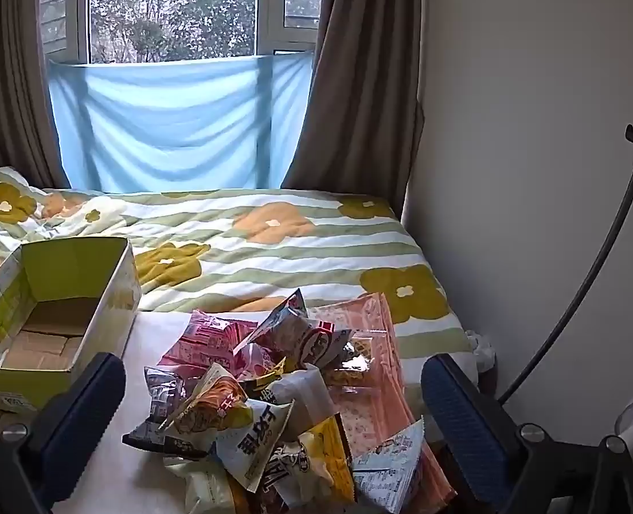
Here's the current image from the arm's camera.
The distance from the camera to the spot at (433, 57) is 1.258 metres.
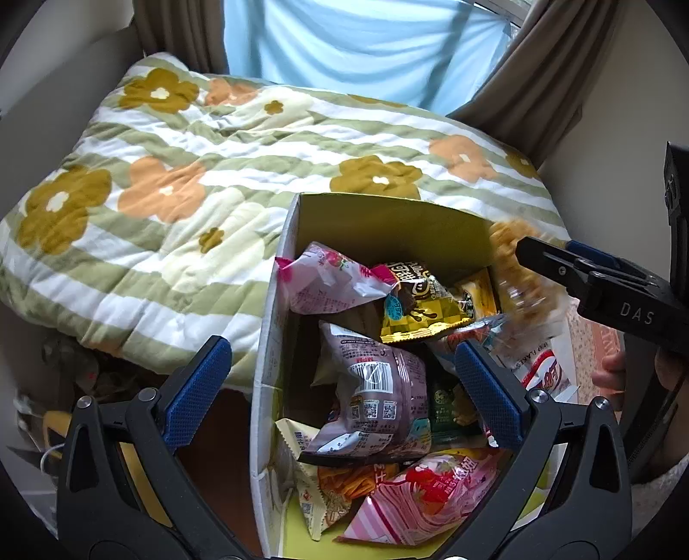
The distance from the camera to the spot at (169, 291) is 0.463 metres.
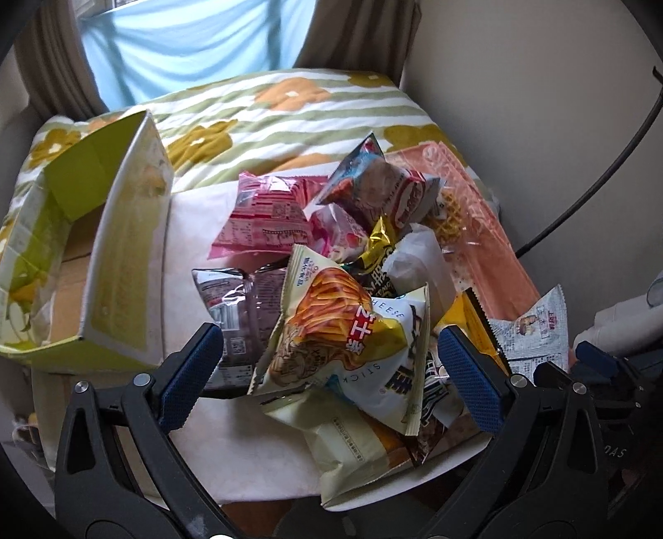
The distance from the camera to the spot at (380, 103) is 0.897 metres.
